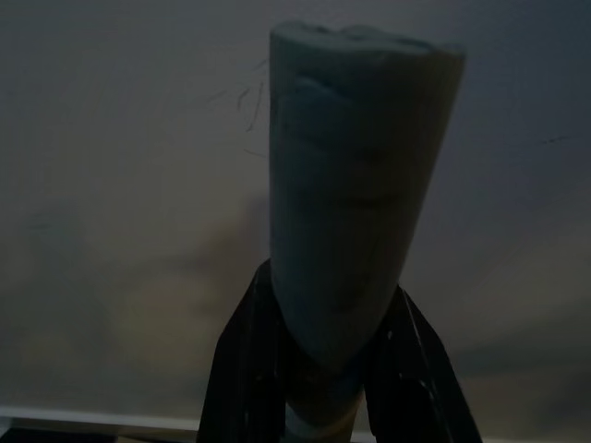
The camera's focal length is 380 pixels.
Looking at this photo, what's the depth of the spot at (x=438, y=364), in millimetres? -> Around 68 millimetres.
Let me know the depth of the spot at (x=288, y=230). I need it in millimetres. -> Around 63 millimetres.
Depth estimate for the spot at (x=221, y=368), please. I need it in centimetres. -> Around 6.7 centimetres.
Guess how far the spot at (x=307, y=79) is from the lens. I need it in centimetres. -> Around 5.4 centimetres.
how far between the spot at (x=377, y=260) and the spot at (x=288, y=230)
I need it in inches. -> Around 0.6 inches.
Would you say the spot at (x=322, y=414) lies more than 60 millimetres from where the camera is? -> Yes.
